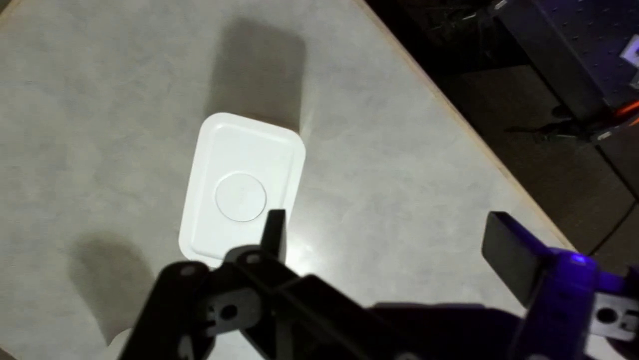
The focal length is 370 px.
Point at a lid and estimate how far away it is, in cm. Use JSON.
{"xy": [242, 187], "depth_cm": 36.5}
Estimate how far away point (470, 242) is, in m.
0.563
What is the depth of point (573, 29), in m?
0.515
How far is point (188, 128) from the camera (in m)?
0.512
